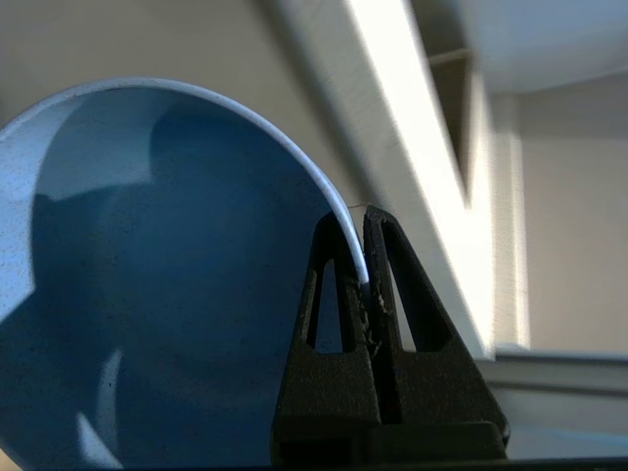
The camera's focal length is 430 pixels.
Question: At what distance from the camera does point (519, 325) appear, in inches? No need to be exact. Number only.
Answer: 22

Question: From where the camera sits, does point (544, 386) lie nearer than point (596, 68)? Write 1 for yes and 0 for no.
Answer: 1

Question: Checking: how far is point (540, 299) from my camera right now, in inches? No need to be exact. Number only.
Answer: 22

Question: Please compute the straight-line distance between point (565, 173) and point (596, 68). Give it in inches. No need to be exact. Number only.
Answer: 10

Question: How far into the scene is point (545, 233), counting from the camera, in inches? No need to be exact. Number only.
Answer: 24

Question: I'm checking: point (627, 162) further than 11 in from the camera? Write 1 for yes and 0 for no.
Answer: 1

